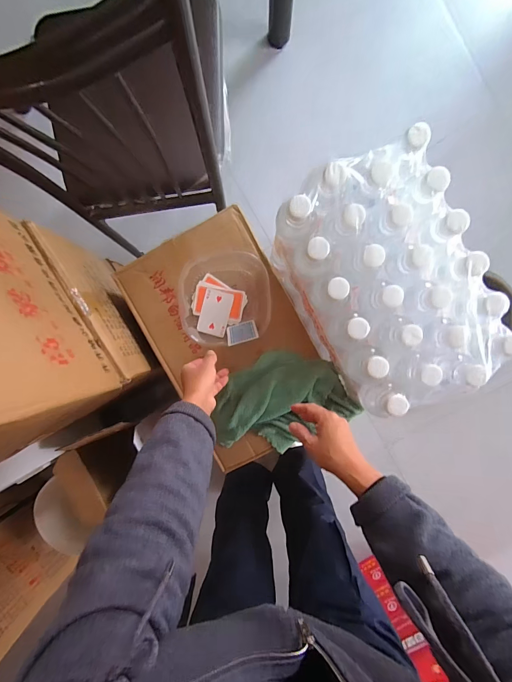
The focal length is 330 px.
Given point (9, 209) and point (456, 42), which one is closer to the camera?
point (456, 42)

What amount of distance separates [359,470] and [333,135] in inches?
47.88

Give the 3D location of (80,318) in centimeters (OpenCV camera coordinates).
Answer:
(-28.7, -3.4, 52.1)

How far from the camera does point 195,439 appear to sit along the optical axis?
1.291ft

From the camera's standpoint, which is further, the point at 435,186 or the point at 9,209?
the point at 9,209

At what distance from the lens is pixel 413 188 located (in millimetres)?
501

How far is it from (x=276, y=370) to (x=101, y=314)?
0.339 meters

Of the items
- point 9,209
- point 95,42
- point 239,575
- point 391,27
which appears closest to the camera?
point 95,42

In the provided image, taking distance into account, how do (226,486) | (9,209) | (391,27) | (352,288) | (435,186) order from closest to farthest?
(435,186)
(352,288)
(226,486)
(391,27)
(9,209)

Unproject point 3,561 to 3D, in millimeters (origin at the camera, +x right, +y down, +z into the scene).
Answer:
(-728, 639, 833)

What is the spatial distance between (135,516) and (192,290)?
0.443 metres

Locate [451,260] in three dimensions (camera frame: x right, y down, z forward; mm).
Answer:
(275, -109, 499)

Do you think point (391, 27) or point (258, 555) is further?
point (391, 27)

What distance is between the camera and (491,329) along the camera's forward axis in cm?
48.3

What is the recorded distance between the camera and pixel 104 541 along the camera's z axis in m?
0.269

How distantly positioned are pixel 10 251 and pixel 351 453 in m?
0.521

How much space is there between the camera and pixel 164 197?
72.4 centimetres

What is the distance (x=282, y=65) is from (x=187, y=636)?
1.414 metres

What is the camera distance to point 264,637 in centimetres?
25.5

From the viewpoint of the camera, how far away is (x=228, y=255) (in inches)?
25.74

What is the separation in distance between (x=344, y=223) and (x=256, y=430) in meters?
0.397

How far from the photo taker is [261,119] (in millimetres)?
1184

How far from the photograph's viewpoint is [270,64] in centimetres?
112.5
